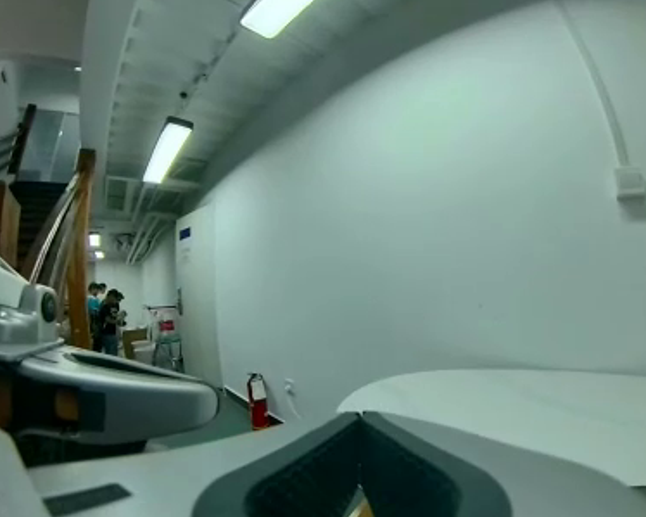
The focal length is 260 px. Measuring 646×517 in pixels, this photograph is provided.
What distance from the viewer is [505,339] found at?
2.349 feet

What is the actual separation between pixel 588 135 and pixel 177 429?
3.588ft

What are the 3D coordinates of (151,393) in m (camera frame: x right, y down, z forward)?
(-0.080, 0.058, 0.101)

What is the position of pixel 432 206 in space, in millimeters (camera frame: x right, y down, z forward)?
(420, -211, 958)

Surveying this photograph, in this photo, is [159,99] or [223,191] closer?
[159,99]

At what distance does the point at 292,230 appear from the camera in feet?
5.396

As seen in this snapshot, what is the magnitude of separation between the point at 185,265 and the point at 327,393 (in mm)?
2646

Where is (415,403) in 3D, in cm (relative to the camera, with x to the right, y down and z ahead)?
(23.0, 37.2, 57.6)

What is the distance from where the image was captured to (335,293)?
134.2cm

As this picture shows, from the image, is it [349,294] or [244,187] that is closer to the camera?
[349,294]

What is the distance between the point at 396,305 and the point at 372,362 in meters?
0.313

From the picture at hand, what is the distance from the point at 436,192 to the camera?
94.8cm

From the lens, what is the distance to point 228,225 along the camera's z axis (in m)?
2.417

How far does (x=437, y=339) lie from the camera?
90.7cm

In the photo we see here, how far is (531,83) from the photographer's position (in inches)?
26.19

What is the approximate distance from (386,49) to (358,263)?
112.5 cm

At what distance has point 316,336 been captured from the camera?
4.737 feet

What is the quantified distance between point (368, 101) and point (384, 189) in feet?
1.641

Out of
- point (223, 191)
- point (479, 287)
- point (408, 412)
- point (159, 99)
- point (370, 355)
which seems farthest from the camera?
point (223, 191)

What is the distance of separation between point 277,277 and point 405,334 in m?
1.004

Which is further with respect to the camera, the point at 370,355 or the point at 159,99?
the point at 159,99

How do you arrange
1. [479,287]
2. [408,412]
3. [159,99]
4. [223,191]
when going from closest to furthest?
[408,412]
[479,287]
[159,99]
[223,191]

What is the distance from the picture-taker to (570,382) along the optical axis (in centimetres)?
47.9
